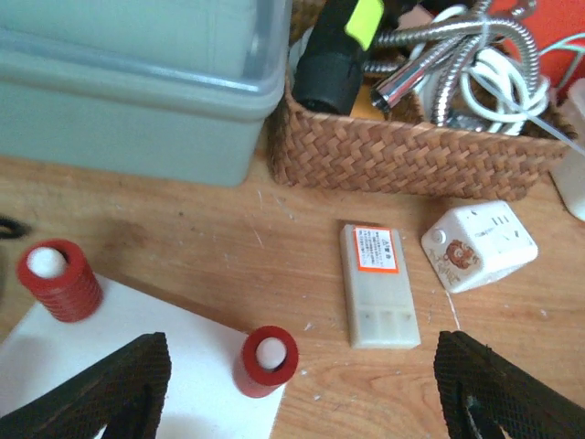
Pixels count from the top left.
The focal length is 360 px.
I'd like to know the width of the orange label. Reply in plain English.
To grasp the orange label, the gripper must open about 32 mm.
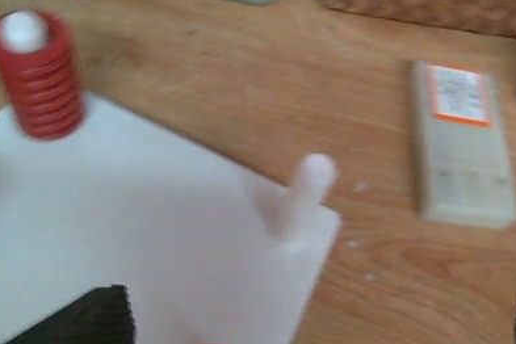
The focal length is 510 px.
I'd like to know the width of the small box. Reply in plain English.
To grasp the small box, the gripper must open about 51 mm.
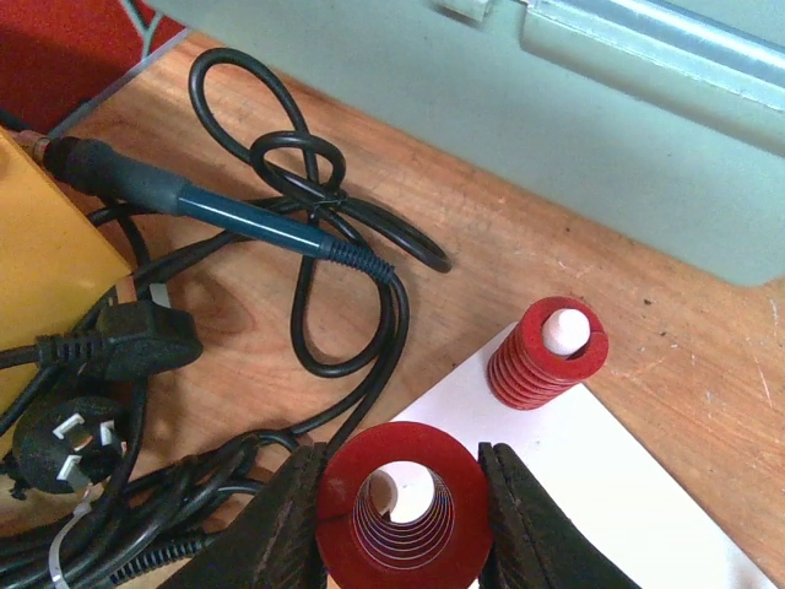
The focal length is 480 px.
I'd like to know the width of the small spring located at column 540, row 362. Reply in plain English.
To grasp the small spring located at column 540, row 362, the gripper must open about 29 mm.
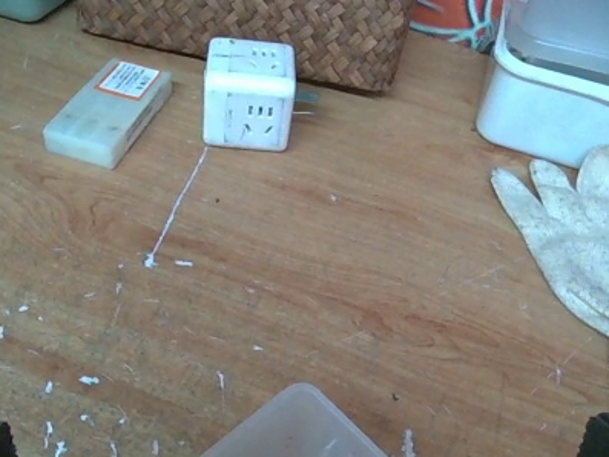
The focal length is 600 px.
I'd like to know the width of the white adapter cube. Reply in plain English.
To grasp the white adapter cube, the gripper must open about 57 mm.
